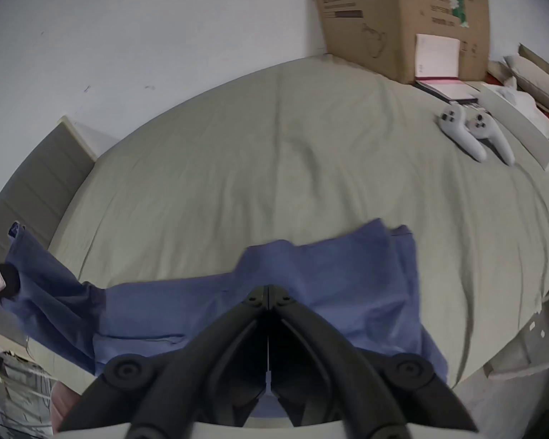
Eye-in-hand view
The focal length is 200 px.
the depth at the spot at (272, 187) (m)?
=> 0.307
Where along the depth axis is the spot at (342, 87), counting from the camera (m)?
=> 0.468
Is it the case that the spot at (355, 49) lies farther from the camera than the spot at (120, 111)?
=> nope
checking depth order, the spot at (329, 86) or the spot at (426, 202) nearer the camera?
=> spot at (426, 202)
